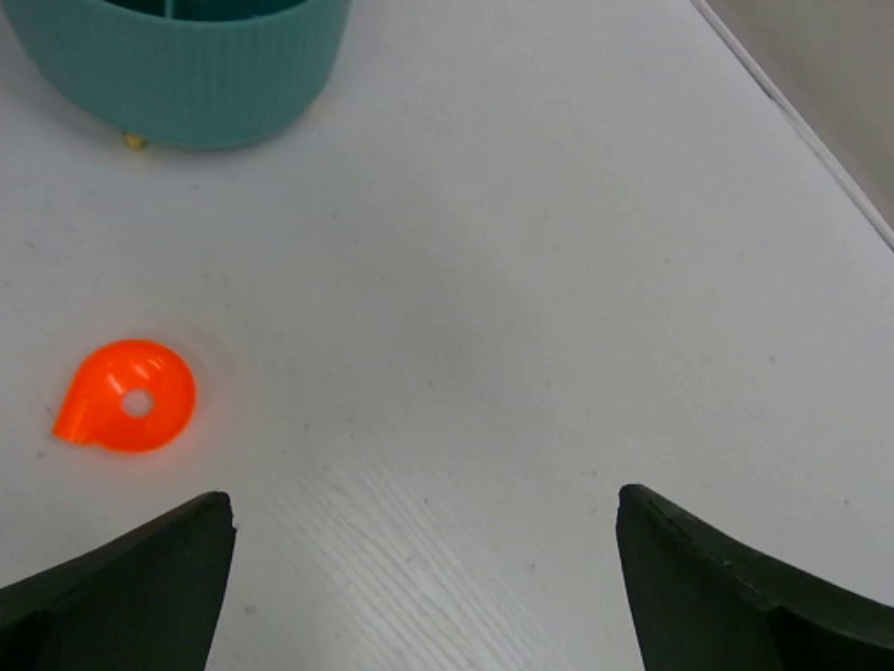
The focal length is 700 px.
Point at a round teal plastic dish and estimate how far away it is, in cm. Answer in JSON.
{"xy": [192, 66], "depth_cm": 26.1}
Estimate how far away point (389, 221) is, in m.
0.355
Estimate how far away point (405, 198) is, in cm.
36.1
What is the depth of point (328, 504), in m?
0.310
